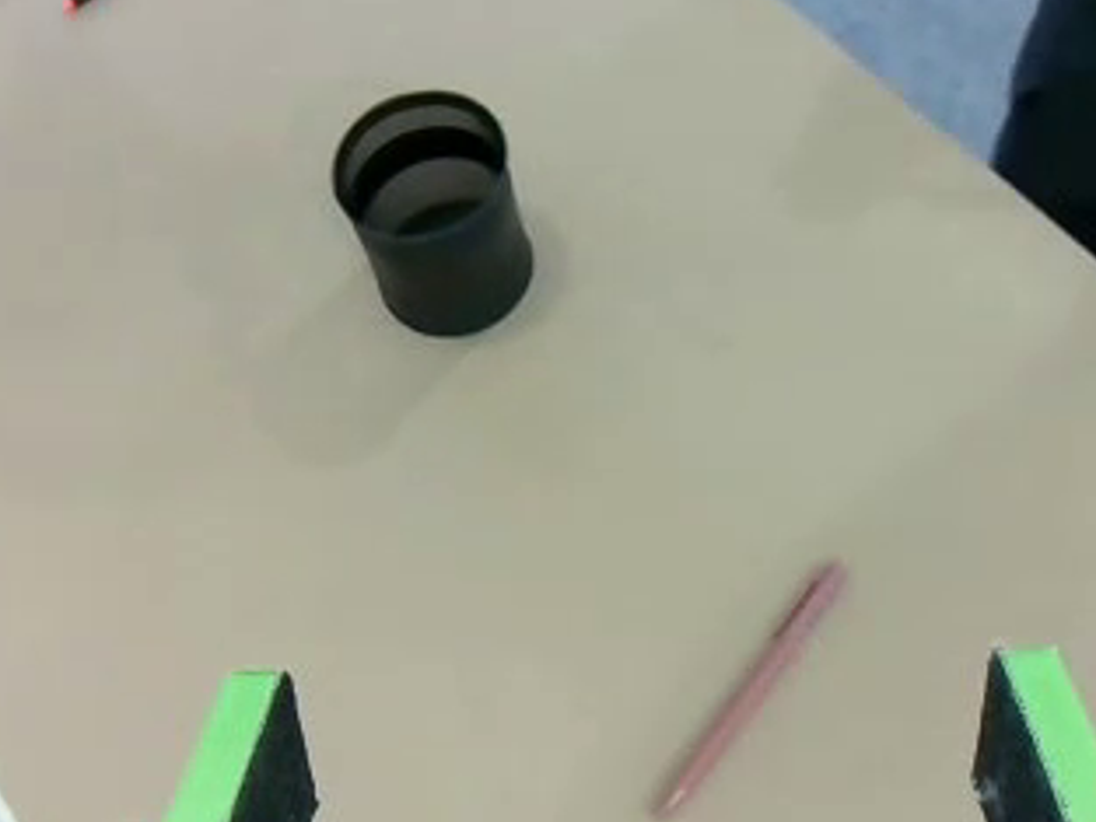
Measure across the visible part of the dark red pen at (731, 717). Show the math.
Actual span ≈ 14.0 cm
Opposite edges: (659, 821), (838, 566)
Span in pixels = √((838 - 659)² + (821 - 566)²) = 312 px
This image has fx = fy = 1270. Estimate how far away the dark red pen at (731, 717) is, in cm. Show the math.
Distance from the camera = focal length · actual span / span in pixels = 1270 · 14.0 / 312 = 57.0 cm
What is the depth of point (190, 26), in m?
0.75
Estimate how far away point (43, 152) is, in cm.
71.3
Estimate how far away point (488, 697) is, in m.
0.56
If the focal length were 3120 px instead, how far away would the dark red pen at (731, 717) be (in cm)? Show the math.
Distance from the camera = focal length · actual span / span in pixels = 3120 · 14.0 / 312 = 140.0 cm
